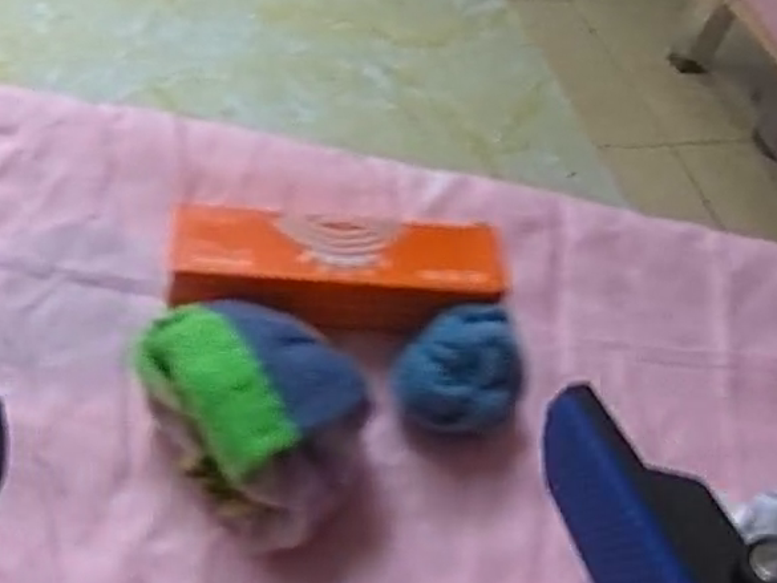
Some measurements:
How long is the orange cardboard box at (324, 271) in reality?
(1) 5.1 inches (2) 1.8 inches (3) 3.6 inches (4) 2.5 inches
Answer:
3
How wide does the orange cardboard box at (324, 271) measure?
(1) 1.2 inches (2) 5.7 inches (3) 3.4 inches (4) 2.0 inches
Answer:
1
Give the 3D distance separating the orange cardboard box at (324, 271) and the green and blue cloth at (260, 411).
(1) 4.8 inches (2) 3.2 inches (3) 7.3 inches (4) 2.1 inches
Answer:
4
